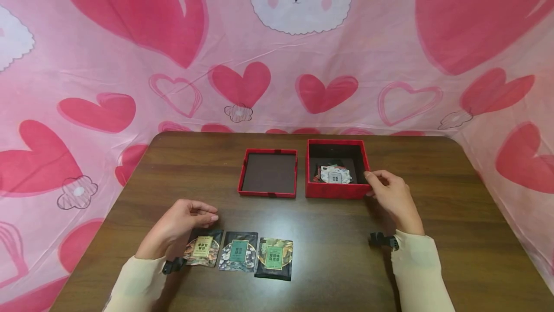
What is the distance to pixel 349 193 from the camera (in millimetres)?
488

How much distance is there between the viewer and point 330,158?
2.003ft

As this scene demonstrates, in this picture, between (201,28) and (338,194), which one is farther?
(338,194)

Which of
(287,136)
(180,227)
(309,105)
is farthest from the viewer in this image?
(287,136)

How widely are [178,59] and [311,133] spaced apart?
0.439 metres

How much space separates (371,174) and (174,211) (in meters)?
0.428

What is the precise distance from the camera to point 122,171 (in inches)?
24.19

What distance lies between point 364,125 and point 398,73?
18.9cm

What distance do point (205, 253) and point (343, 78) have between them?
1.836ft

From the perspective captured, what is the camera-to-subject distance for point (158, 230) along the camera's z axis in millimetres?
368

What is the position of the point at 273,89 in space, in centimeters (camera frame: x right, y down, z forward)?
(-1.0, -19.2, 53.1)

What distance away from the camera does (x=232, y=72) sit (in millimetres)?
494

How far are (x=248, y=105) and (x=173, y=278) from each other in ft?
1.647

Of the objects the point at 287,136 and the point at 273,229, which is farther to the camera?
the point at 287,136

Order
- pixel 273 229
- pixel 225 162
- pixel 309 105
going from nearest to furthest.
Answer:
pixel 273 229, pixel 309 105, pixel 225 162

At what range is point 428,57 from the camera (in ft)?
1.397

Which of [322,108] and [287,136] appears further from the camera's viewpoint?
[287,136]

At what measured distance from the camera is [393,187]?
0.419m

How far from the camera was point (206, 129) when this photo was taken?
0.699m

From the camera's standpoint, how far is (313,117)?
1.991ft

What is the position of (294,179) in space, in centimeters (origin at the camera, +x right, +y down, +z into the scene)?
(4.6, 7.5, 54.8)

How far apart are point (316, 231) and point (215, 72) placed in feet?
1.632

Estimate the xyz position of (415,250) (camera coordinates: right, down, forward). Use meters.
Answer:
(0.242, 0.185, 0.351)
